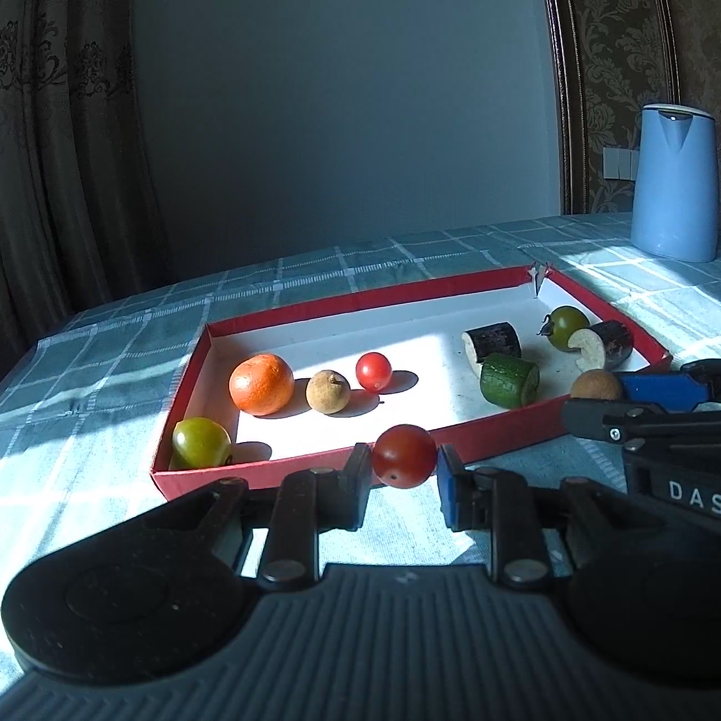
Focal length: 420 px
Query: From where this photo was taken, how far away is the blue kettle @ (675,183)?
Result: 0.456 metres
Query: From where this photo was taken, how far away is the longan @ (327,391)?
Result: 0.247 metres
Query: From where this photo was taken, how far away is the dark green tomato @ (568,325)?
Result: 0.287 metres
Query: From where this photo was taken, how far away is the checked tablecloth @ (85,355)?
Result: 0.381 metres
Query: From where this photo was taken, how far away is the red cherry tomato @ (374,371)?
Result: 0.270 metres
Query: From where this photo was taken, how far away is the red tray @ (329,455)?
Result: 0.186 metres
